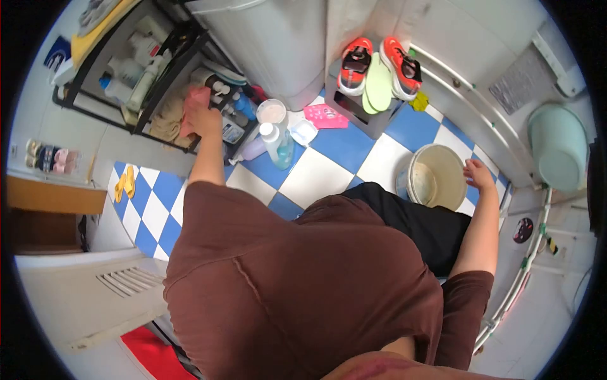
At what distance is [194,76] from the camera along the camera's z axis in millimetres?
545

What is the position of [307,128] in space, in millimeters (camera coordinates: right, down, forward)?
(14, -250, 802)

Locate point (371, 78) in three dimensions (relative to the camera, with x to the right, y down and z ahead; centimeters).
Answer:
(23.6, -38.4, 57.8)

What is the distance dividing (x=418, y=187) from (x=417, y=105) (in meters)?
0.401

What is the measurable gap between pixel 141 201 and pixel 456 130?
194.9 cm

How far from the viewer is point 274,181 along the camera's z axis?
88.8cm

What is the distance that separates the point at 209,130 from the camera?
45.2cm

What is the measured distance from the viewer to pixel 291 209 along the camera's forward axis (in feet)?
2.667

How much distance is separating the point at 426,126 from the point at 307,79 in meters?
0.621

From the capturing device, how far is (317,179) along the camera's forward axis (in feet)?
2.745

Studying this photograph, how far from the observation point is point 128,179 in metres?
0.977

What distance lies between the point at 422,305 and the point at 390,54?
71.4 cm

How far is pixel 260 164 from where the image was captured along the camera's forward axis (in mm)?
889

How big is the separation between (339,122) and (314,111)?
0.127 meters

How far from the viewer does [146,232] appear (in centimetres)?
96.1

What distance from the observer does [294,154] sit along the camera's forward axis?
85.4 cm

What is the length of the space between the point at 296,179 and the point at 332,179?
6.16 inches

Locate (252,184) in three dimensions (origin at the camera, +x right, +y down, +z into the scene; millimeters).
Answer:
(-236, -13, 855)
